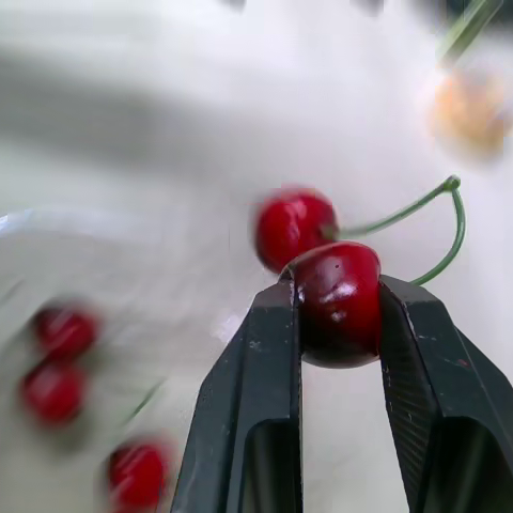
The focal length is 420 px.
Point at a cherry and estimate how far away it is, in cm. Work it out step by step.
Location: (292, 218)
Endpoints: (255, 245), (329, 201)
Apparent span = √((329 − 255)² + (245 − 201)²) = 86 px
Physical span ≈ 2.4 cm
Depth = focal length × physical span ÷ apparent span = 420 × 2.4 ÷ 86 = 11.7 cm
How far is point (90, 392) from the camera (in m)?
0.211
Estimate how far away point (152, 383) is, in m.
0.221
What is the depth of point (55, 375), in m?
0.191
